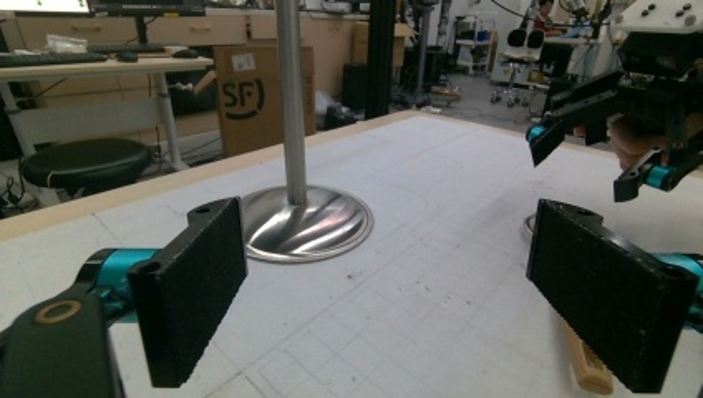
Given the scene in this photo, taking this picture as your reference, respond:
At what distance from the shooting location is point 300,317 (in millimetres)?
245

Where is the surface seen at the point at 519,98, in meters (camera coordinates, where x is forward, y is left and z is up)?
(3.960, -1.856, 1.107)

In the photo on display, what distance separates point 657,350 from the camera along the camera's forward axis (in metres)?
0.06

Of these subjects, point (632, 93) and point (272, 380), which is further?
point (632, 93)

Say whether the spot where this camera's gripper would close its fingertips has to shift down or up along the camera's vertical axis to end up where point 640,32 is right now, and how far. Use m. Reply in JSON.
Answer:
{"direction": "up", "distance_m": 0.127}

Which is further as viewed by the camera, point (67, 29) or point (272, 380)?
point (67, 29)

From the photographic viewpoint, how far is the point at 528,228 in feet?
1.16

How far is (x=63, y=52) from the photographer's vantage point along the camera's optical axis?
142.1 centimetres

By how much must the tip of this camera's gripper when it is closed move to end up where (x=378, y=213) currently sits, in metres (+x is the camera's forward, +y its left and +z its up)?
(0.262, -0.019, -0.007)

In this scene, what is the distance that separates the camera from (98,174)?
0.96 metres

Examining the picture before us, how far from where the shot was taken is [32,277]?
272 mm

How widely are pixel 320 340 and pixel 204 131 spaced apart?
2.74 metres

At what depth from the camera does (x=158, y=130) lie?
7.484 ft

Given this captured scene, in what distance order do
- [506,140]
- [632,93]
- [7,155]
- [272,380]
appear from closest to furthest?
[272,380], [632,93], [506,140], [7,155]

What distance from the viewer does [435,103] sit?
373.4 cm

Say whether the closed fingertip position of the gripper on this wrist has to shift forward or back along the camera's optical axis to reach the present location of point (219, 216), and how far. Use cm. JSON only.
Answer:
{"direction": "back", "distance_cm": 2.8}

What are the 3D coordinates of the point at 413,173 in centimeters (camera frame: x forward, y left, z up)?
(47.4, -8.1, 3.4)

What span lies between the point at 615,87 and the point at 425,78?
3.70 m

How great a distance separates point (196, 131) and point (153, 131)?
38.3cm

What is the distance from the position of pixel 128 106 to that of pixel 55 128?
0.31 meters

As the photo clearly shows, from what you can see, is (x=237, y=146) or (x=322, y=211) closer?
(x=322, y=211)

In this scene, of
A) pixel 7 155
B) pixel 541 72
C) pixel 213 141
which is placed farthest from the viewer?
pixel 541 72

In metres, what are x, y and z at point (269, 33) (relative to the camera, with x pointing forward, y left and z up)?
(2.757, 0.634, 1.268)

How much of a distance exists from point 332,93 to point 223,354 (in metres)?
3.41

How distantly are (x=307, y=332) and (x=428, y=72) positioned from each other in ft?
12.80

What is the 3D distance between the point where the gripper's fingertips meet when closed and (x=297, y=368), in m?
0.14

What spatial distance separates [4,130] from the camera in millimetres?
1664
